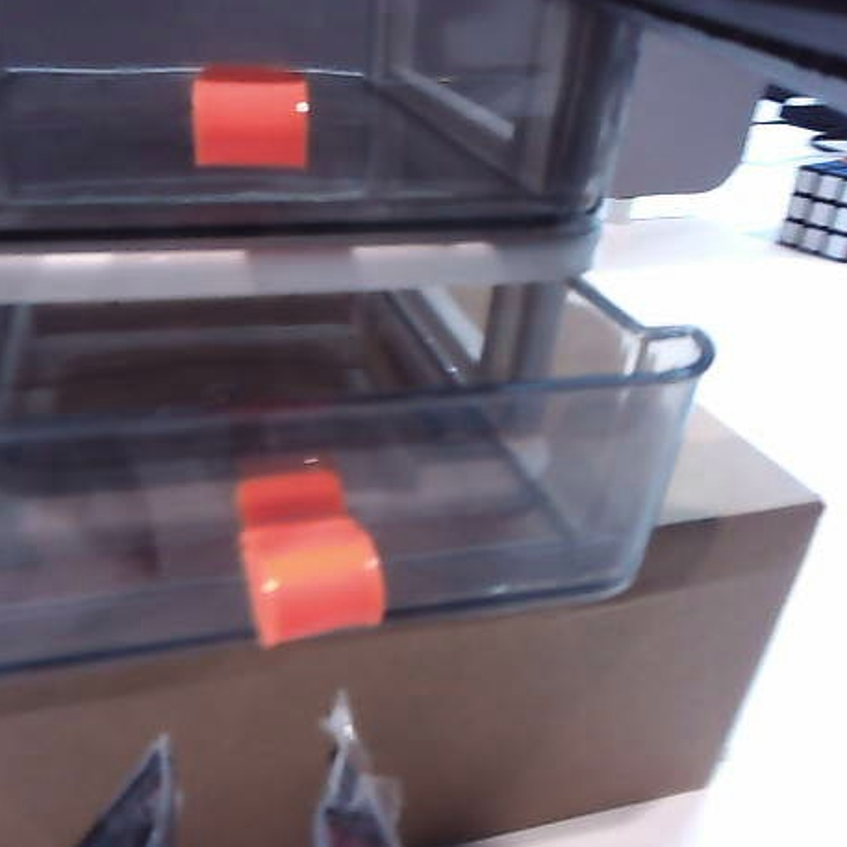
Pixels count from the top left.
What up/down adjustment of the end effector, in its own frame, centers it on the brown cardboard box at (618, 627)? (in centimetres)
In gripper coordinates, the vertical correction needed to align with the brown cardboard box at (618, 627) is 3.9 cm down.

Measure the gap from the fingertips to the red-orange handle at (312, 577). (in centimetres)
Right now, the red-orange handle at (312, 577) is 2.9 cm from the gripper tips.

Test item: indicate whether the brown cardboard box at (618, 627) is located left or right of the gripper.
Compared with the jaws, the brown cardboard box at (618, 627) is off to the right.

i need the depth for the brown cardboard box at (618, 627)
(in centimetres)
The scene depth at the brown cardboard box at (618, 627) is 17.6 cm.

